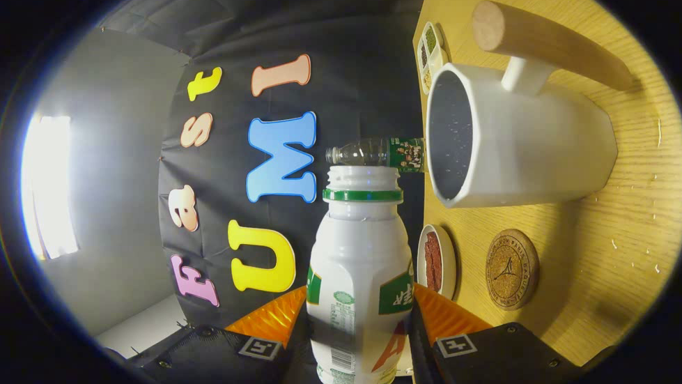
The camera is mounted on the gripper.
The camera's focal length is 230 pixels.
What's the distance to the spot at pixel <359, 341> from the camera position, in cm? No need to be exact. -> It's 9 cm away.
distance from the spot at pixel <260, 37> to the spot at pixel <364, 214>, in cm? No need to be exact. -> It's about 123 cm.
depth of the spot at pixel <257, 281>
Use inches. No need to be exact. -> It's 32 in away.
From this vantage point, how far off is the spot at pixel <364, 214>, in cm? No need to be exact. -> About 10 cm from the camera.
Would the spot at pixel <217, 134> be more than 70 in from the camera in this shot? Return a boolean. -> False
